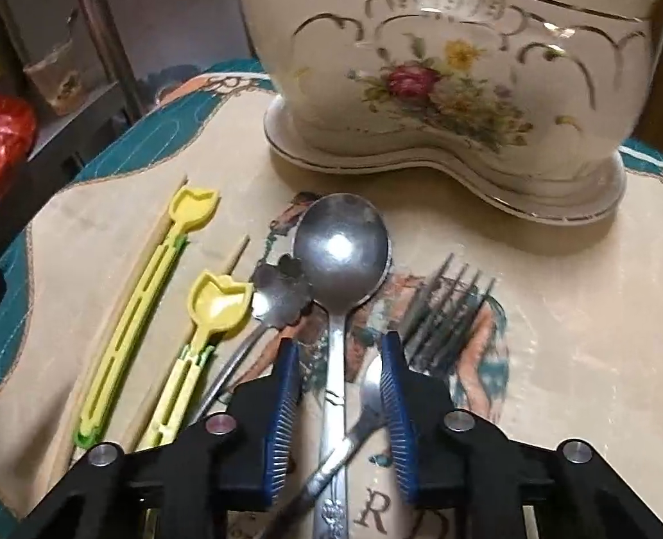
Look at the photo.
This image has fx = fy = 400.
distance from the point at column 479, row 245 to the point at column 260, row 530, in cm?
14 cm

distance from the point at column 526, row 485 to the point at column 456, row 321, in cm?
8 cm

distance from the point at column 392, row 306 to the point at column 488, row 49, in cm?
10 cm

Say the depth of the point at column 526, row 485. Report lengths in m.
0.06 m

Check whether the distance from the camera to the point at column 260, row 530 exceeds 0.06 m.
Yes

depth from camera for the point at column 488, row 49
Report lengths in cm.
10 cm

